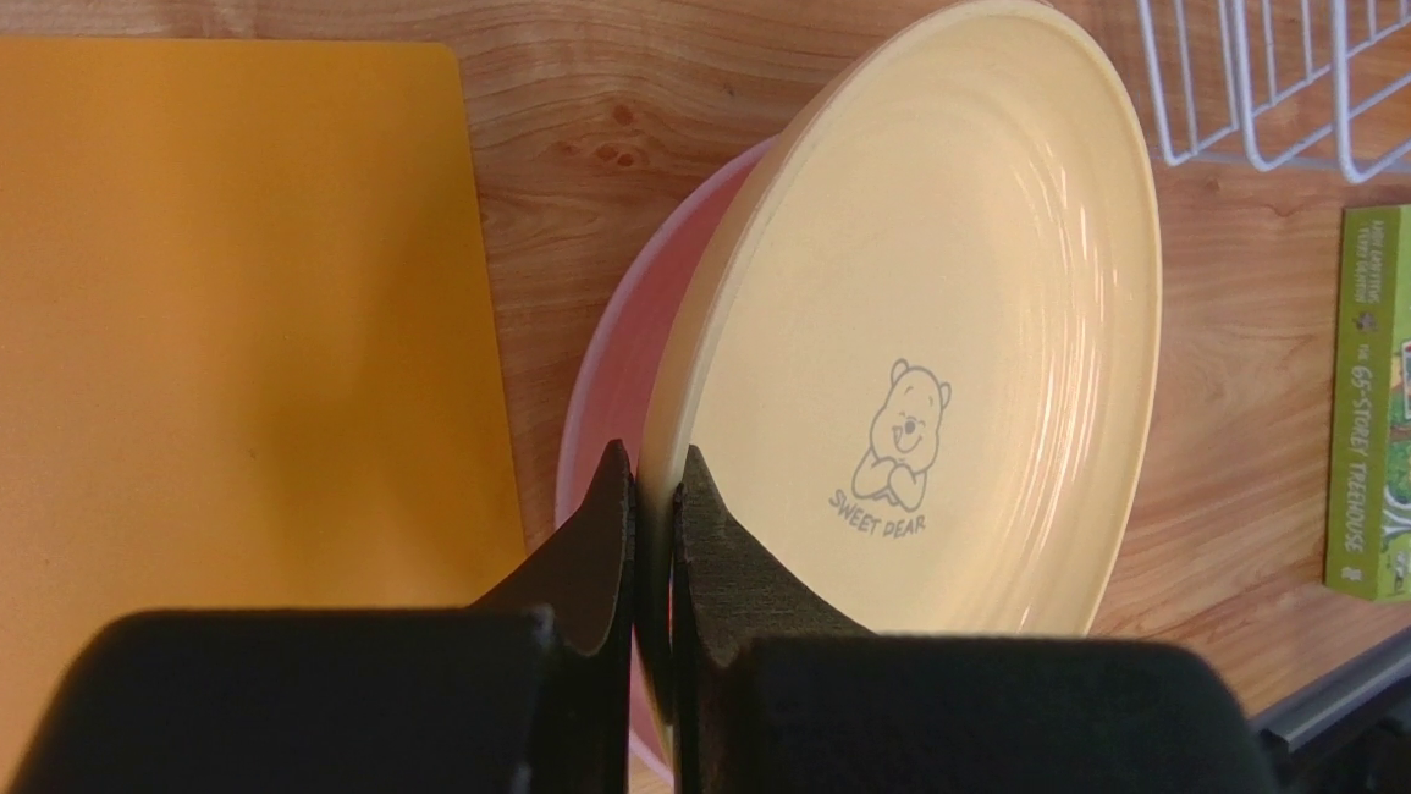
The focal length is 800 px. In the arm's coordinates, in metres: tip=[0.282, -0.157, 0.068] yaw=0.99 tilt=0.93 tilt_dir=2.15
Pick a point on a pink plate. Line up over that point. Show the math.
Pink plate: pixel (632, 346)
Going straight down, the gripper lands at: (574, 433)
Gap right in the image: about 0.011 m
Gap up in the image: about 0.022 m
Image right, in the arm's axes = (cos(yaw), sin(yaw)) = (cos(0.99), sin(0.99)) = (0.549, 0.836)
Image up, in the arm's axes = (-sin(yaw), cos(yaw)) = (-0.836, 0.549)
Move = gap right * image right + gap up * image up = 0.011 * (0.549, 0.836) + 0.022 * (-0.836, 0.549) = (-0.012, 0.021) m
Target = tip + move = (0.282, -0.157) + (-0.012, 0.021) = (0.270, -0.136) m
Length of the move = sqrt((-0.012)^2 + 0.021^2) = 0.024 m
Lined up to begin with (within 0.02 m)? 0.024 >= 0.02, so no
